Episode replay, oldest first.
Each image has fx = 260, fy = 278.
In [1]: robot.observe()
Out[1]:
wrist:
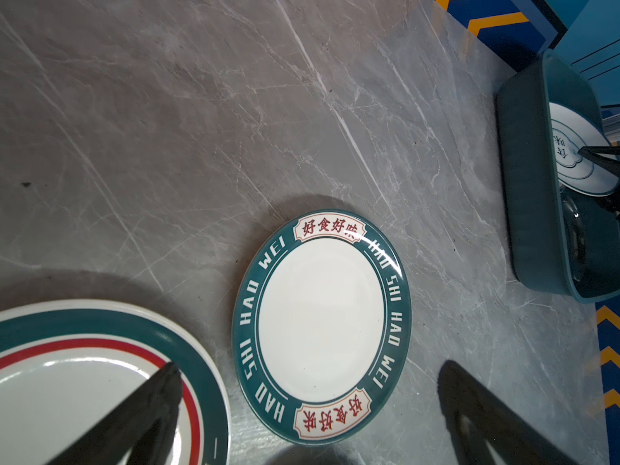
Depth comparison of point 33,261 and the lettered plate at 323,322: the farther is the lettered plate at 323,322.
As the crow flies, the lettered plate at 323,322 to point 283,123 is 6.9 inches.
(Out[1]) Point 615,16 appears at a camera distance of 15.5 inches.
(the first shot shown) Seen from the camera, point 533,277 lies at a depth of 15.0 inches.
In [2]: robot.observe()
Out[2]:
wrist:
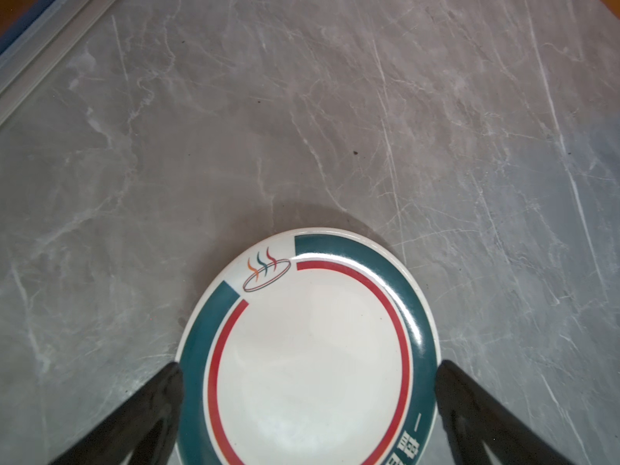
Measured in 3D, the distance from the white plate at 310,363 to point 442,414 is 4.1 inches.
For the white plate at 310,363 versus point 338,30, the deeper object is point 338,30.
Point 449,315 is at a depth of 8.6 inches.
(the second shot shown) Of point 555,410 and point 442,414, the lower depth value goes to point 442,414.
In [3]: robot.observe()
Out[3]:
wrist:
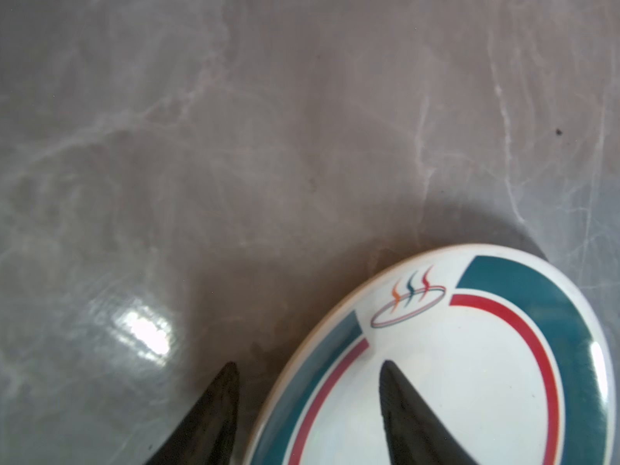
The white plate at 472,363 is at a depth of 4.7 inches.
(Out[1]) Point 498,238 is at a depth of 15.7 inches.
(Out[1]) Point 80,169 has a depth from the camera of 6.6 inches.
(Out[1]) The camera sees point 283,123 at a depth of 9.4 inches.
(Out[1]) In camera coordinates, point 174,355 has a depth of 6.8 inches.
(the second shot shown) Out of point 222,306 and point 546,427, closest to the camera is point 222,306.
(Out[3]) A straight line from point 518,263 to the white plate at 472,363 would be 1.9 inches long.
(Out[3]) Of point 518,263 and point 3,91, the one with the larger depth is point 518,263.
